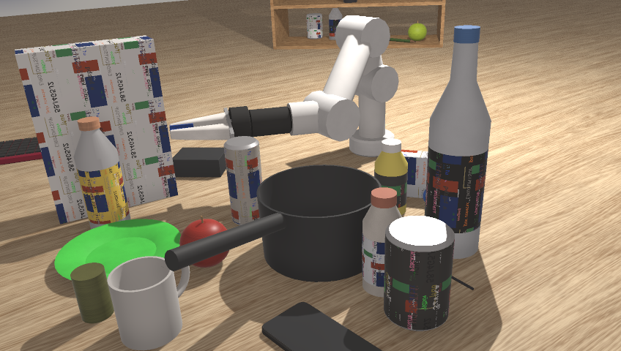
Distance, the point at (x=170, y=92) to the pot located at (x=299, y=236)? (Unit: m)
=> 1.135 m
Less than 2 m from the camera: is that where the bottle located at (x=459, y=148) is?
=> Yes
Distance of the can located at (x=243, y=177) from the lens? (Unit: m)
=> 0.771 m
